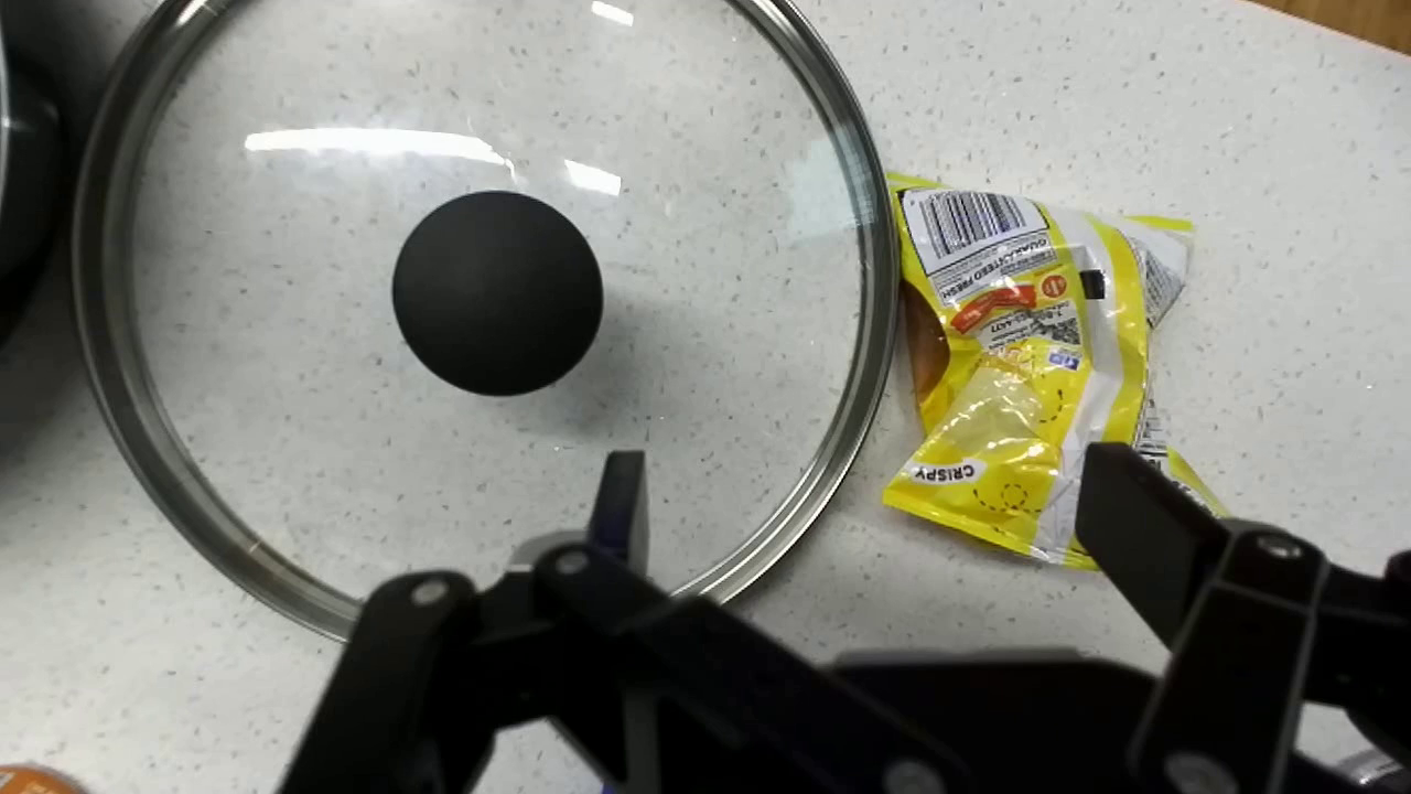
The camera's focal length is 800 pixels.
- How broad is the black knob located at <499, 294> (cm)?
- I'd say 5.8 cm.
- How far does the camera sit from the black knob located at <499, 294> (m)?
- Close to 0.227 m.
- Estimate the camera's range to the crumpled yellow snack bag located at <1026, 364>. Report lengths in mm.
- Depth: 279 mm.
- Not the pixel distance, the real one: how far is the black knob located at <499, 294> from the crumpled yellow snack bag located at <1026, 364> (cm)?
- 17.7 cm
